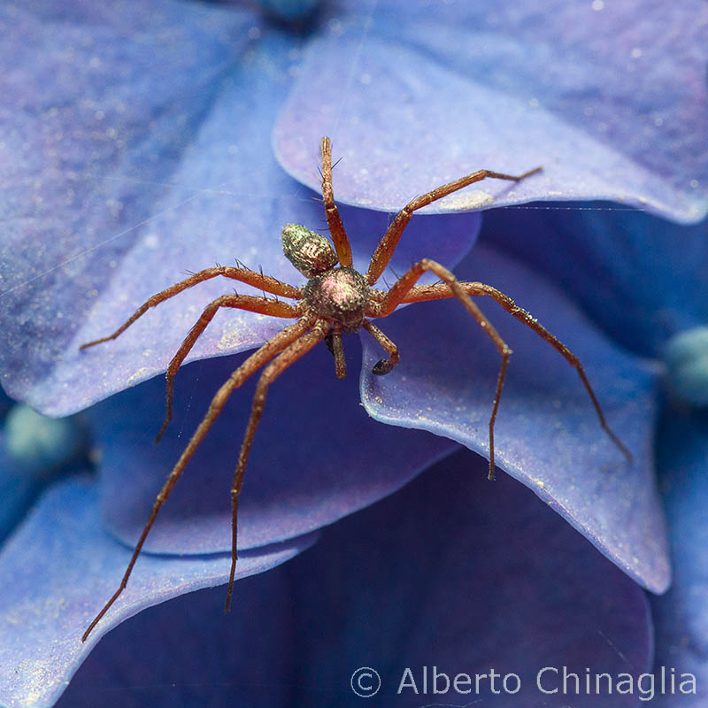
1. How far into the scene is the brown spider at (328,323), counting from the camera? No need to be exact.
About 5 cm
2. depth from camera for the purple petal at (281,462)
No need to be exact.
About 5 cm
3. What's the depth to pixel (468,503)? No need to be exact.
About 5 cm
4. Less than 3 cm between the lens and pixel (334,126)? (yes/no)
No
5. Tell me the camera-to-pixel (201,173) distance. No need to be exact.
About 5 cm
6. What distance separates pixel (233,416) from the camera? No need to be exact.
About 5 cm
